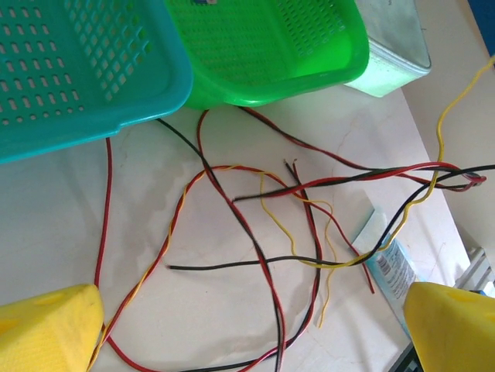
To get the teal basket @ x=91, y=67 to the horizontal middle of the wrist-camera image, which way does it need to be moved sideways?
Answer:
right
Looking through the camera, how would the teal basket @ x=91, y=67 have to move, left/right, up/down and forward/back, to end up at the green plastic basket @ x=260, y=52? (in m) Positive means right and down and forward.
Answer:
[0.149, -0.071, 0.133]
